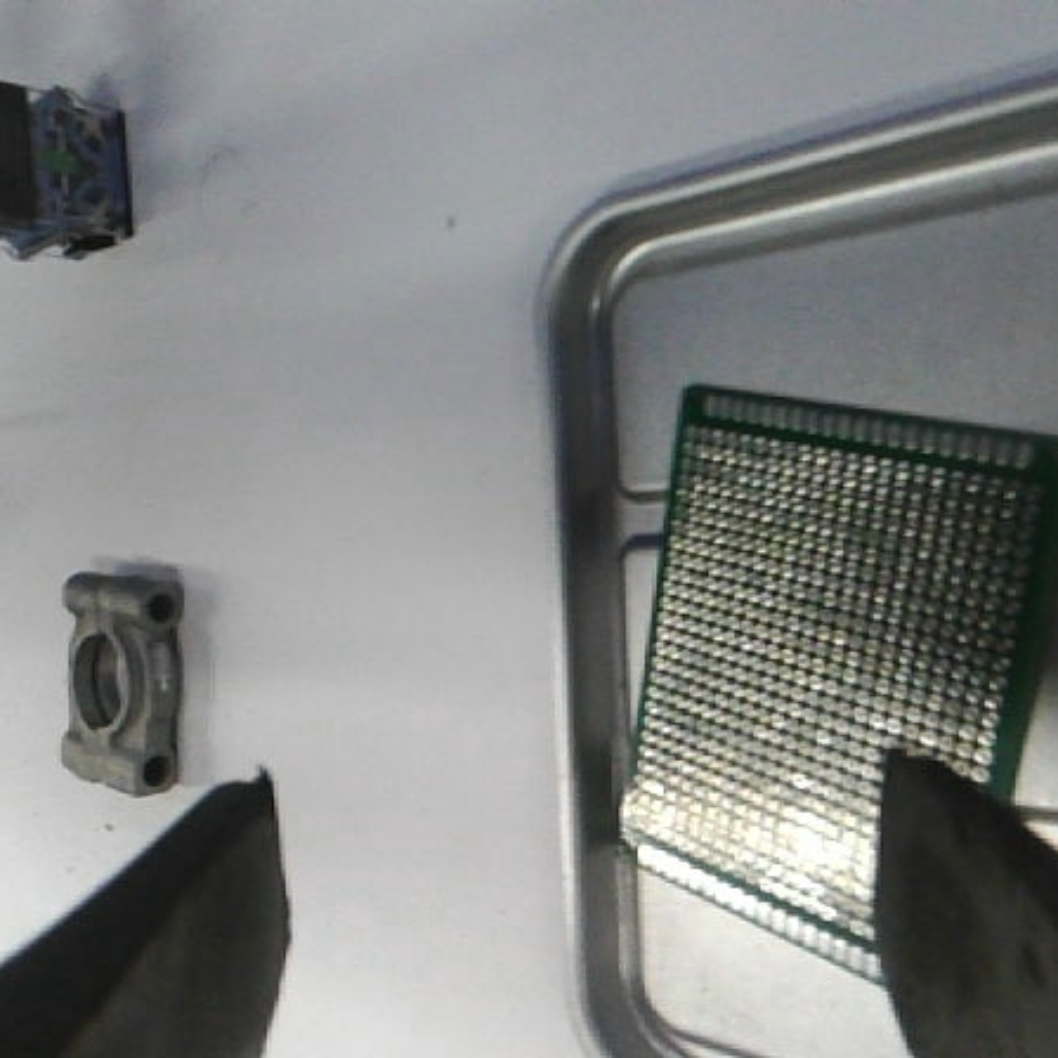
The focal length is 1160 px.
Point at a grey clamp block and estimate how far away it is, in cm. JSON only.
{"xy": [123, 648], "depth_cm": 28.5}
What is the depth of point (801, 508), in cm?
17.1
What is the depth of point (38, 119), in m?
0.277
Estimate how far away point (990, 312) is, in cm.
15.5
